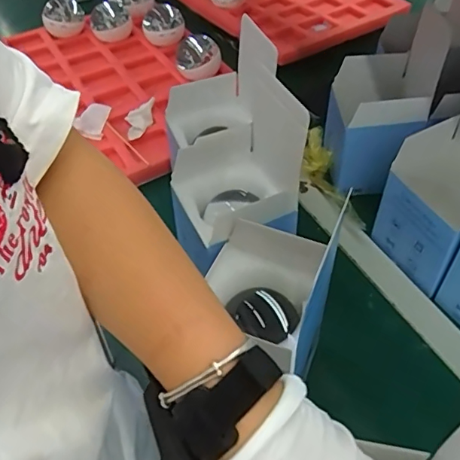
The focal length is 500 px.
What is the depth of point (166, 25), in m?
0.92
